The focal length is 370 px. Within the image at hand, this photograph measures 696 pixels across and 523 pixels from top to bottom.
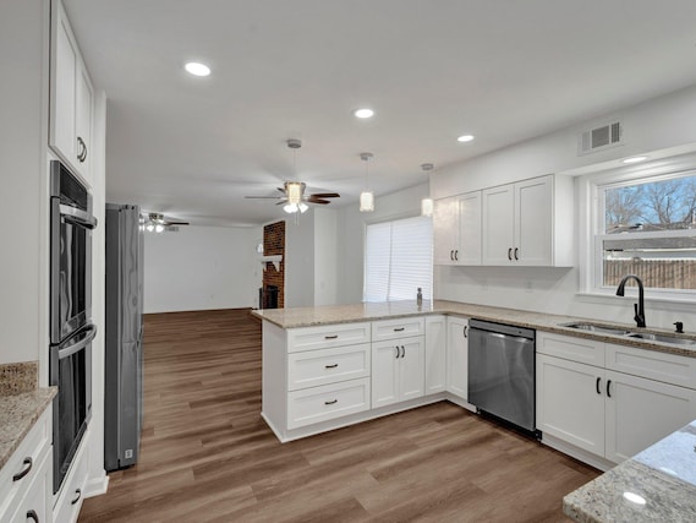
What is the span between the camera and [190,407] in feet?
11.6

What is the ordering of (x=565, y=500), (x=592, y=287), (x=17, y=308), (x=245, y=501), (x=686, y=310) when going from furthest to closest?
(x=592, y=287)
(x=686, y=310)
(x=245, y=501)
(x=17, y=308)
(x=565, y=500)

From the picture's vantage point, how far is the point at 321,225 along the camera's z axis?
715cm

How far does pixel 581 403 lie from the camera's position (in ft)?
8.56

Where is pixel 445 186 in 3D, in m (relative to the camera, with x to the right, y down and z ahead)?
(1.13, -0.87, 4.28)

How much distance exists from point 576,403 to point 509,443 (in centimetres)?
60

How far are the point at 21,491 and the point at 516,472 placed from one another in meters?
2.64

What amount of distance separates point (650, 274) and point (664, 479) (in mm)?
2670

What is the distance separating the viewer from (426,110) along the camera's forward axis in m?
2.75

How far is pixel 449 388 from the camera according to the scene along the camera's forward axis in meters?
3.66

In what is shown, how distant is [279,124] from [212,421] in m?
2.62

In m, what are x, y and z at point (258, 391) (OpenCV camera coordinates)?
(-0.98, 1.41, 3.97)

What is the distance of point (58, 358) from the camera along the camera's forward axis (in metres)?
1.49

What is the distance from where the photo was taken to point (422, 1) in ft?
5.28

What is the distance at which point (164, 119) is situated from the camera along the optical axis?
287 centimetres

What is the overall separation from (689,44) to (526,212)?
5.22 feet

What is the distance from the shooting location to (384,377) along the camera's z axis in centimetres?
332

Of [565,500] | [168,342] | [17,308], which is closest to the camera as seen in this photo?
[565,500]

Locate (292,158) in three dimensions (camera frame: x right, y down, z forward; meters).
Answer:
(-0.60, -1.11, 3.94)

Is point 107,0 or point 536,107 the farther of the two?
point 536,107

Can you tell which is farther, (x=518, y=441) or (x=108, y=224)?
(x=518, y=441)

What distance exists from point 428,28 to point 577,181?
2.23 m

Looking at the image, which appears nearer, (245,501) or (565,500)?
(565,500)
